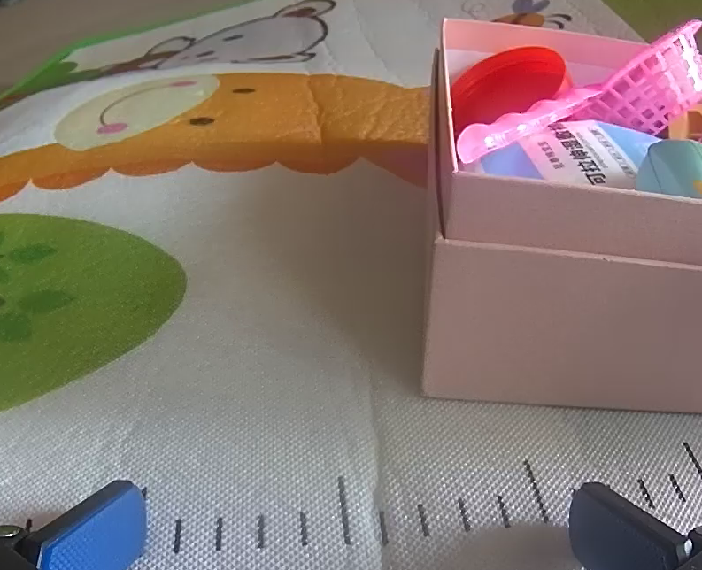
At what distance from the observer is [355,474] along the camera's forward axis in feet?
0.531

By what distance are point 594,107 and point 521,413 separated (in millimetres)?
137

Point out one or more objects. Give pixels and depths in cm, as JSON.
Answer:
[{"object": "cartoon play mat", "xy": [264, 297], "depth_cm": 22.5}]

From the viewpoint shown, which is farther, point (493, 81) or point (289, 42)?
point (289, 42)

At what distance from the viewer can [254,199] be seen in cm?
28.4

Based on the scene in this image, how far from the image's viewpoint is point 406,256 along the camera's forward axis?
0.808 ft

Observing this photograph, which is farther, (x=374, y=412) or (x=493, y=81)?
(x=493, y=81)

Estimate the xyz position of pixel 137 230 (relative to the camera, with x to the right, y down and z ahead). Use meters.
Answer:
(-0.088, -0.023, 0.263)

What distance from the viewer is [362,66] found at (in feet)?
1.737

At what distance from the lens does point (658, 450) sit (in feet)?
0.545

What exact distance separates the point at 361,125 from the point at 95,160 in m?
0.145

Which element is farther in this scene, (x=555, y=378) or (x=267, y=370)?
(x=267, y=370)

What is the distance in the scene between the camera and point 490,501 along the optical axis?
0.155m

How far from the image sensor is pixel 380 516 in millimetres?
151

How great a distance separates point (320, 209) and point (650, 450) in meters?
0.165

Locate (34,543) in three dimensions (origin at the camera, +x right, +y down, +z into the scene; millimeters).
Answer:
(-49, 39, 88)

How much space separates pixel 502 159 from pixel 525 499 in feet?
0.379

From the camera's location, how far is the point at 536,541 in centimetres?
14.5
